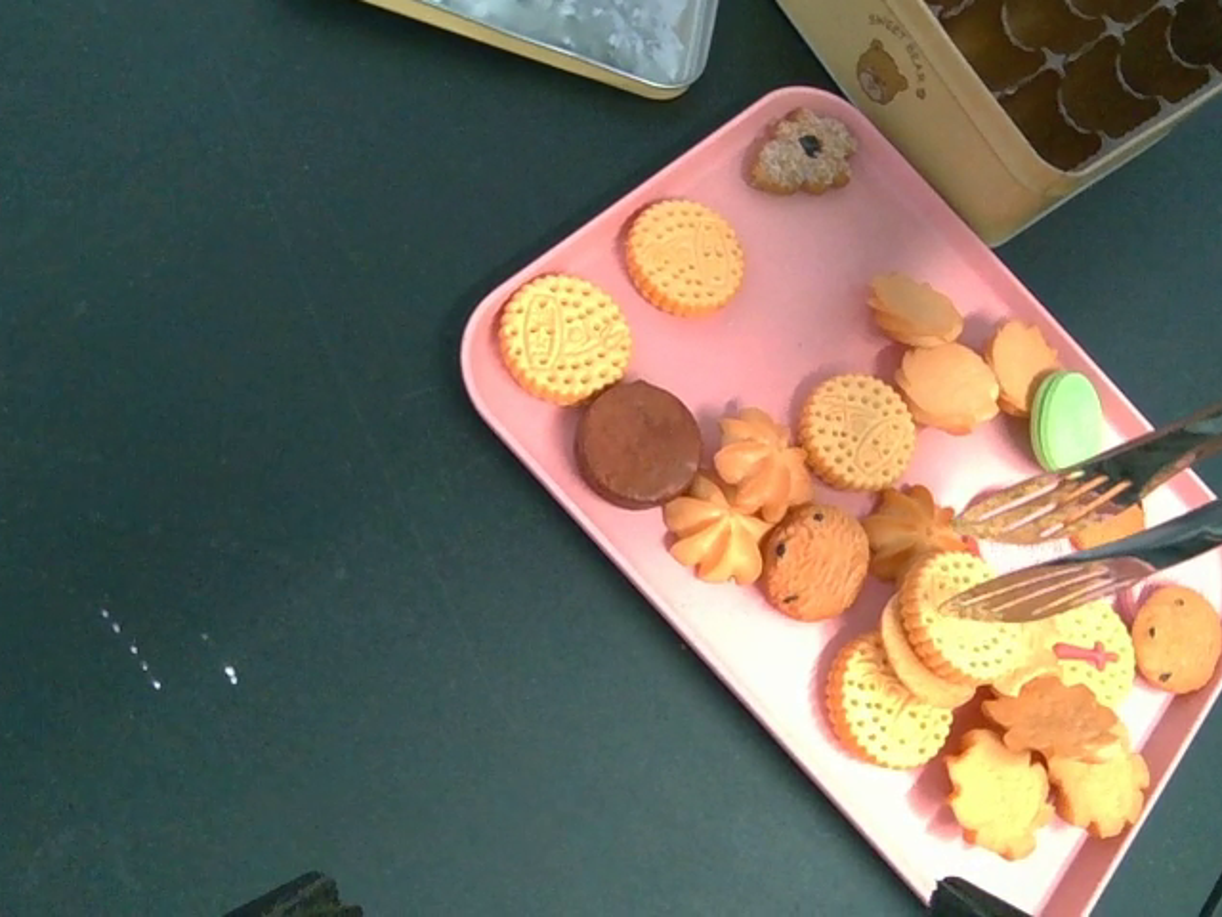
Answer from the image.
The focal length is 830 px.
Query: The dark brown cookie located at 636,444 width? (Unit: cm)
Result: Just about 4 cm.
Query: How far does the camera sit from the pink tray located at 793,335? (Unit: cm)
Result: The camera is 34 cm from the pink tray located at 793,335.
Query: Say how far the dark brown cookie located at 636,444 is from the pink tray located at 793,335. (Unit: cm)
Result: Roughly 9 cm in a straight line.
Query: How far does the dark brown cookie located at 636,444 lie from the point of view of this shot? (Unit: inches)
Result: Estimated at 11 in.
